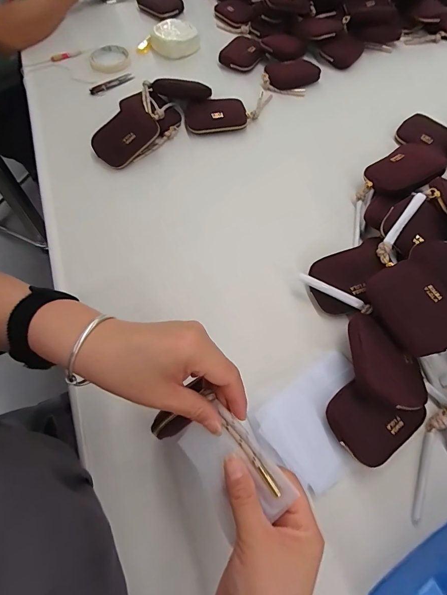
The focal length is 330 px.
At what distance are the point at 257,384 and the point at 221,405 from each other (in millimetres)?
153

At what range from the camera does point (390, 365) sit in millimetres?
402

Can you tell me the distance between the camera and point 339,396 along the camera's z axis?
0.409 meters

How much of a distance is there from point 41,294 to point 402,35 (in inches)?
41.05

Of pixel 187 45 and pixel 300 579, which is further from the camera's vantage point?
pixel 187 45

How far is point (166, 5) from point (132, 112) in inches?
19.17

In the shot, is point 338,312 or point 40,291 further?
point 338,312

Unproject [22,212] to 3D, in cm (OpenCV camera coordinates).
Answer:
(-79.4, -34.4, 132.6)

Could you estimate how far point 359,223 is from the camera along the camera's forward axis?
53.8cm

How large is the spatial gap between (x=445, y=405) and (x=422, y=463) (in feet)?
0.245

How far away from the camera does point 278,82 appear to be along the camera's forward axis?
0.684 m

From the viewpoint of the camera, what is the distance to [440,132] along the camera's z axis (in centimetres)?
59.7

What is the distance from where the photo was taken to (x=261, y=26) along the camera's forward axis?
2.506 feet

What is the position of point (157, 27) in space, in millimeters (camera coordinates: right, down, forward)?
(-149, -619, 717)

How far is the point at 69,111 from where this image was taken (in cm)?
69.7

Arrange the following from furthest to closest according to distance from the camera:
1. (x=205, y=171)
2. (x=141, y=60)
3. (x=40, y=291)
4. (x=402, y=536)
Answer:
(x=141, y=60), (x=205, y=171), (x=402, y=536), (x=40, y=291)

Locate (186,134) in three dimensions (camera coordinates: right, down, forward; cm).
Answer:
(-7.1, -32.2, 63.2)

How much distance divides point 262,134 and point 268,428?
532 millimetres

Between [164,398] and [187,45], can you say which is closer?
[164,398]

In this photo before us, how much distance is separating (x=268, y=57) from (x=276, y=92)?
12.5 centimetres

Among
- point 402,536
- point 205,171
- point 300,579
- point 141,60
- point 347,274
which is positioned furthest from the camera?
point 141,60

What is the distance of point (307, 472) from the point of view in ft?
1.287

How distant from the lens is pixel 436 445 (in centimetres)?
40.8
